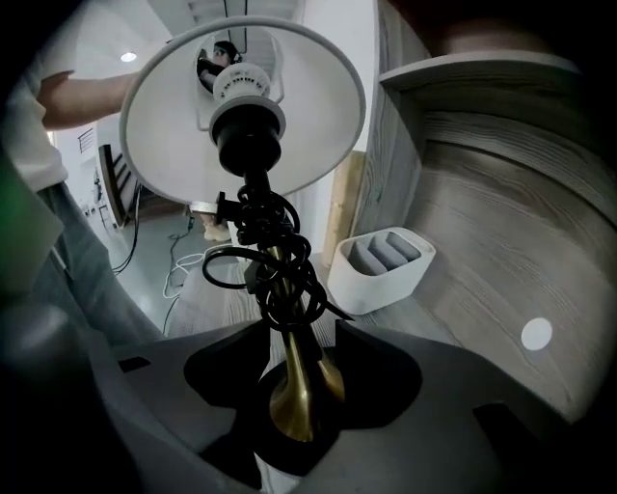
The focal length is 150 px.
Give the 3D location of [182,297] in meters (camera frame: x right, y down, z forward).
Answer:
(-0.233, 0.095, 0.213)

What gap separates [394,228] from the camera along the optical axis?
0.266 metres

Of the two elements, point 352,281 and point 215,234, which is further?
point 215,234

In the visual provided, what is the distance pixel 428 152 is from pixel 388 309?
0.290m

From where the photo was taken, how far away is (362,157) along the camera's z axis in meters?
0.189

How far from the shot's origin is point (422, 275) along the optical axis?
0.743ft

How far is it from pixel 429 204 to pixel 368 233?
0.128 meters

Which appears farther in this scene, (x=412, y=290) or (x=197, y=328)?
(x=412, y=290)

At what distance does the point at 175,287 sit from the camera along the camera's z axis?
0.705m

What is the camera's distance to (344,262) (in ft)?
0.686

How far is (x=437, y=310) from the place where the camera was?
0.212 m

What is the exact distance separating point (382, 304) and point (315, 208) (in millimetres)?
640

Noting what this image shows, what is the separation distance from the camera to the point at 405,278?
0.201 m

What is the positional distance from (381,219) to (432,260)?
0.409 feet

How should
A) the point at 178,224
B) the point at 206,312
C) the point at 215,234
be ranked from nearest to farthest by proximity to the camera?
the point at 206,312 < the point at 215,234 < the point at 178,224

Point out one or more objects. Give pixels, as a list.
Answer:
- brass stem (295, 386)

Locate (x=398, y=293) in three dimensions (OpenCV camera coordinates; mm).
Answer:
(157, 82, 223)

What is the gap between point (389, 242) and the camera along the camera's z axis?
0.865ft
